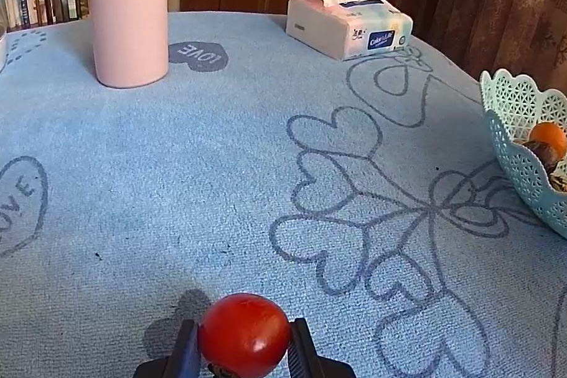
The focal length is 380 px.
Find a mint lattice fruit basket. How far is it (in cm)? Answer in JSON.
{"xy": [515, 106], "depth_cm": 28.5}
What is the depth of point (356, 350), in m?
0.151
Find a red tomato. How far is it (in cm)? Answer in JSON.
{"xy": [242, 331], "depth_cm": 11.1}
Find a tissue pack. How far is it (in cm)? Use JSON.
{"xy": [349, 22], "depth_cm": 33.0}
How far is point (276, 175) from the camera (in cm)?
22.2
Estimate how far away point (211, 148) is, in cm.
23.4
